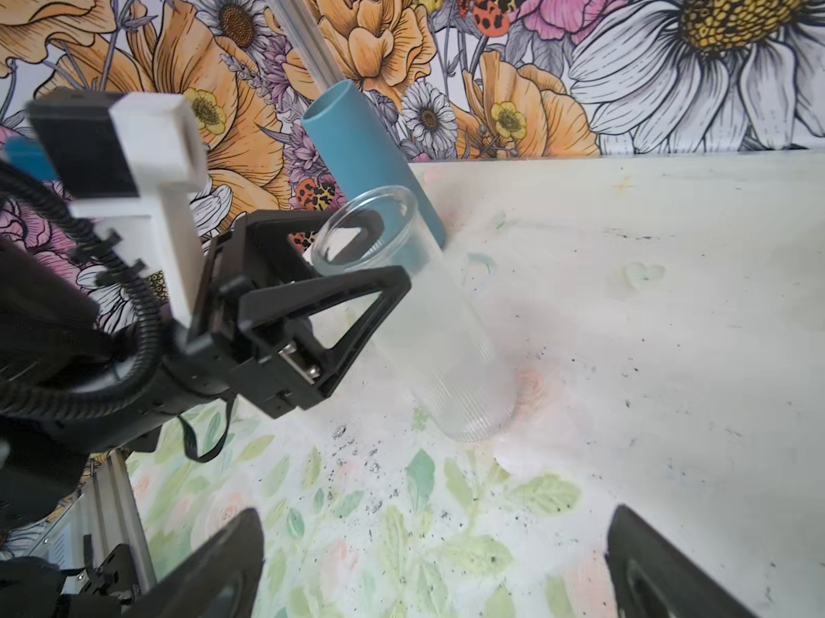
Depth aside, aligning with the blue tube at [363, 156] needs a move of 8.5cm left and 7.1cm up.
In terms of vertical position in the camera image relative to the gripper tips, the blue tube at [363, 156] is further up.
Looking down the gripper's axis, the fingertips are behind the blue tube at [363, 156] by 36.5cm.
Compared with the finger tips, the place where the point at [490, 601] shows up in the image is lower.
